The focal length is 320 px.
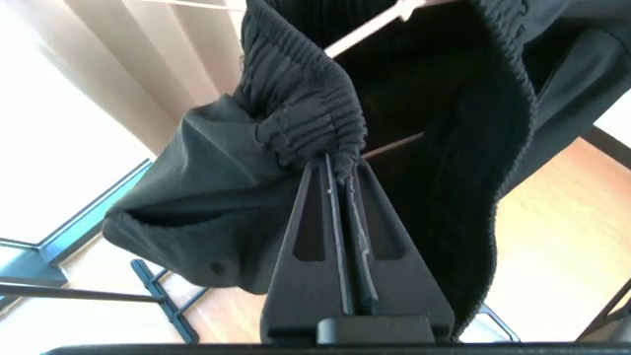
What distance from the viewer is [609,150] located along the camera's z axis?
4.207ft

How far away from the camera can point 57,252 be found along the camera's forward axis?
4.200 ft

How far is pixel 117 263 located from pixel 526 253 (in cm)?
157.0

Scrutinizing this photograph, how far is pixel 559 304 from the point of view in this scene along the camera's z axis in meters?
1.091

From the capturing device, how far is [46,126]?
1031 millimetres

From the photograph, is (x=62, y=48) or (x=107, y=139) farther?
(x=107, y=139)

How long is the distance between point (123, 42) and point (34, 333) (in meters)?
1.129

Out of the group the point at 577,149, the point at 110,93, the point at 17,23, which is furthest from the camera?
the point at 577,149

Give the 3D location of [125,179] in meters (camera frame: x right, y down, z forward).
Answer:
(-0.829, 0.015, 1.403)

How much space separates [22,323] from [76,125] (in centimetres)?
76.1

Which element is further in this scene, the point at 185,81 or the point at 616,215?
the point at 616,215

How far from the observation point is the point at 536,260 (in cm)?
115.2

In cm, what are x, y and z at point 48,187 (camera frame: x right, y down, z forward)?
(-99.9, 4.3, 119.3)

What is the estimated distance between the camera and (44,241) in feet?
4.289

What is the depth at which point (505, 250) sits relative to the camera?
116.9 cm

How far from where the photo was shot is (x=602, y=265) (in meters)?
1.132

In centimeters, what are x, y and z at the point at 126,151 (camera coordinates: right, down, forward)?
(-77.5, -10.4, 131.8)

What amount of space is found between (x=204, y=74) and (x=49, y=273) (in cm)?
102.0

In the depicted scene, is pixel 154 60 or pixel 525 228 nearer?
pixel 154 60

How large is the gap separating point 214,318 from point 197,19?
3.200 feet

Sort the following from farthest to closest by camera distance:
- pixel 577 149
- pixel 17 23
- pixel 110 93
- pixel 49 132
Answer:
pixel 577 149
pixel 49 132
pixel 110 93
pixel 17 23

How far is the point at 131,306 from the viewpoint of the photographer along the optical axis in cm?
117.3

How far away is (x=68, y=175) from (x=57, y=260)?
373mm
